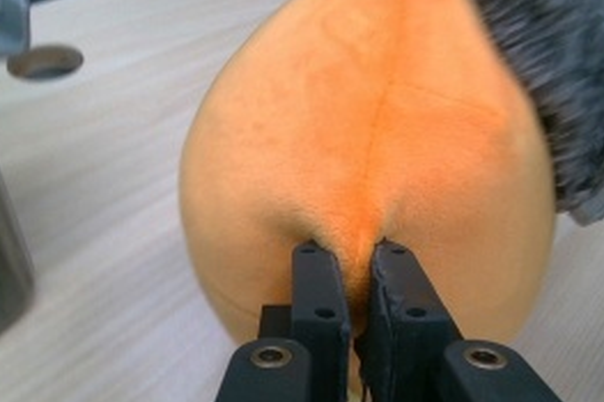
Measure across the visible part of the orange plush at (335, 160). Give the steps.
True size ≈ 9.6 cm
Edge pixels: (184, 160), (550, 160)
Size in pixels = 550 - 184 = 366 px
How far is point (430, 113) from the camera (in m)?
0.107
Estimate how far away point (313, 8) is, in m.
0.112
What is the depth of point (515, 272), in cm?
12.6
